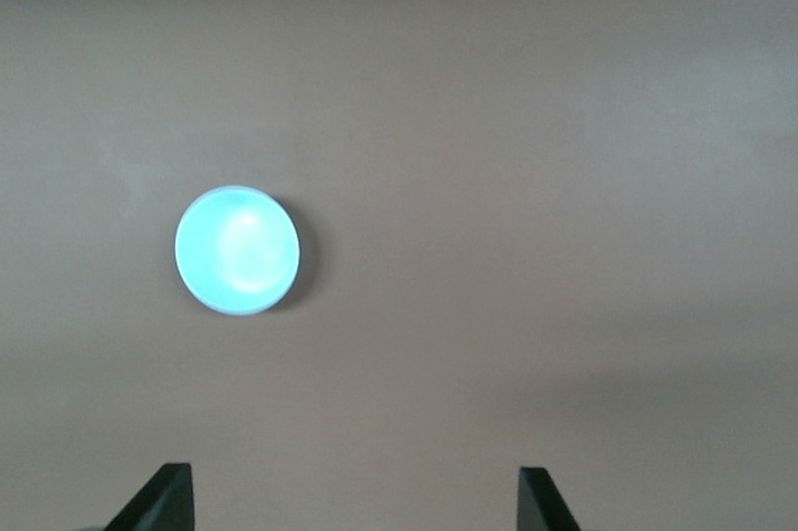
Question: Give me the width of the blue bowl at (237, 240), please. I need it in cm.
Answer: Approx. 11.8 cm.

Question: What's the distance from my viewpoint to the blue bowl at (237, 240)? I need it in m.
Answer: Approx. 0.563 m.

